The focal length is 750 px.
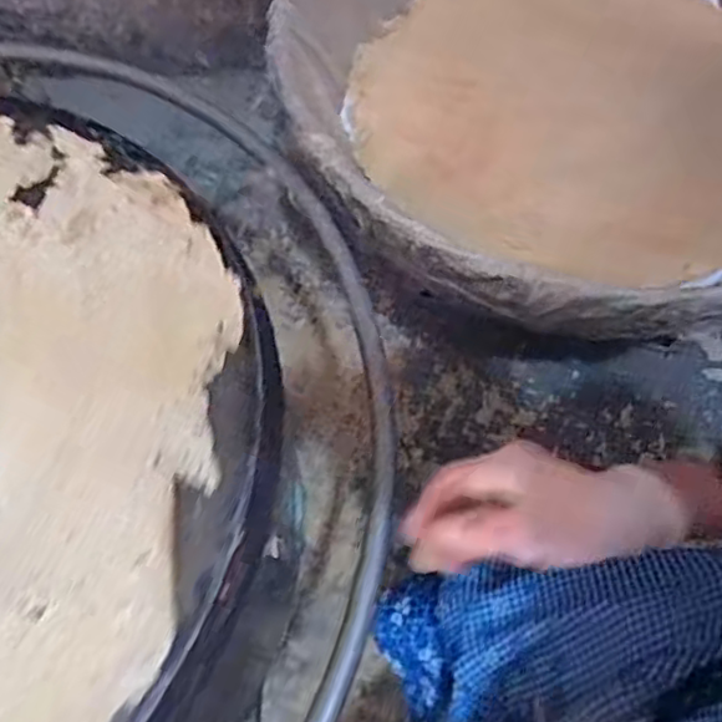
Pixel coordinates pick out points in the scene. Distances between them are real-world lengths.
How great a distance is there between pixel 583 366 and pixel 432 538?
2.353 ft

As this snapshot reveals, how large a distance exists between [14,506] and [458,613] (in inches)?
13.88

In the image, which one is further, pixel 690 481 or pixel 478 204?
pixel 478 204

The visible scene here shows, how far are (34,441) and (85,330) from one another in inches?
3.41

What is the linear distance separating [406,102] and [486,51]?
0.471 ft

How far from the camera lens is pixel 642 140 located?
0.907m

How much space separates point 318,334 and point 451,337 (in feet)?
0.674

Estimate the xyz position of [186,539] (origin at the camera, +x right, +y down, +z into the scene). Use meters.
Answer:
(-0.109, 0.112, 0.518)

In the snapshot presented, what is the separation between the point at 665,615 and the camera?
0.537 m

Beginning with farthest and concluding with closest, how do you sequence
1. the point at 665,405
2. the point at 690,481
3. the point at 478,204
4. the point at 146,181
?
the point at 665,405 > the point at 478,204 > the point at 146,181 > the point at 690,481

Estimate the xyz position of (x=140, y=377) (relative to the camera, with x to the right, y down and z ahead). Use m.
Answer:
(-0.158, 0.009, 0.579)

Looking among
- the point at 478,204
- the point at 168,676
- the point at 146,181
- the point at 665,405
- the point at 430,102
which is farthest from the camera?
the point at 665,405

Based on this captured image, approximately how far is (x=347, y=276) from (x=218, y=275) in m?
0.112

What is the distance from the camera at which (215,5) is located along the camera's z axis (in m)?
1.330

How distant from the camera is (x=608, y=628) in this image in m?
0.560

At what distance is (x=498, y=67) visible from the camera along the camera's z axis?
3.218 feet

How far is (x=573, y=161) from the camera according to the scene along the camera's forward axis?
89.7cm

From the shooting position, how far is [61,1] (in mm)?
1317

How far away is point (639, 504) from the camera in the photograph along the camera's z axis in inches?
17.28

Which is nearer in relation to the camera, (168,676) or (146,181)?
(168,676)

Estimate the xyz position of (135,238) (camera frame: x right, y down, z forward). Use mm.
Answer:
(-176, -99, 612)

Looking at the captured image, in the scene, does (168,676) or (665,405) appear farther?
(665,405)

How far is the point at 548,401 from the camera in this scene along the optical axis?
43.29 inches
